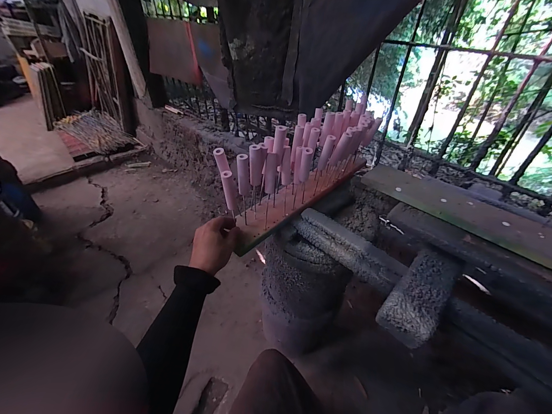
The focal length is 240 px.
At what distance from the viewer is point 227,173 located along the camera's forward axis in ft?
1.351

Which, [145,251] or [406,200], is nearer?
[406,200]

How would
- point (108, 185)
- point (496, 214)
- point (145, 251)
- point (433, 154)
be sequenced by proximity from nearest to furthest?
1. point (496, 214)
2. point (433, 154)
3. point (145, 251)
4. point (108, 185)

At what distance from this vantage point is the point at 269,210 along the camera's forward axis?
1.860ft

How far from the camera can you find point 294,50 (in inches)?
37.25

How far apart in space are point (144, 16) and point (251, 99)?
139.4 cm

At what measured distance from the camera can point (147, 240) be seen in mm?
1557

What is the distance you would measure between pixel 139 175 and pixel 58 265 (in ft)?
3.504

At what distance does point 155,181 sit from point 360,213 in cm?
201.5

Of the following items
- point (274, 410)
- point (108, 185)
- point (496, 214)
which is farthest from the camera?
point (108, 185)

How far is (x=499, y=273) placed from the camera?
0.348 m

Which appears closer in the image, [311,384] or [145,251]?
[311,384]

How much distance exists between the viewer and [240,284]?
1357mm

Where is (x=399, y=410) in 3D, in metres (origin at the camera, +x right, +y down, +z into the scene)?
(0.482, 0.793, 0.938)

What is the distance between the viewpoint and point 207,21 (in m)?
1.345

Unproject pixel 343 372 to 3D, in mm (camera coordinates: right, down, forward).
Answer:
(289, 710, 1034)

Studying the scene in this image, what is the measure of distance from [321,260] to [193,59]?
1667mm

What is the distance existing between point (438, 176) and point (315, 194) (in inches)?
22.91

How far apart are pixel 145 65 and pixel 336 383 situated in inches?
105.75

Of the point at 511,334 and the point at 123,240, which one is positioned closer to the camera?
the point at 511,334

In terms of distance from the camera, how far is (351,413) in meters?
0.932

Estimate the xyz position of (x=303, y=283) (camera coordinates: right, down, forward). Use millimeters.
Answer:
(76, 212, 663)

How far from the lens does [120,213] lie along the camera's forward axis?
1.812 meters
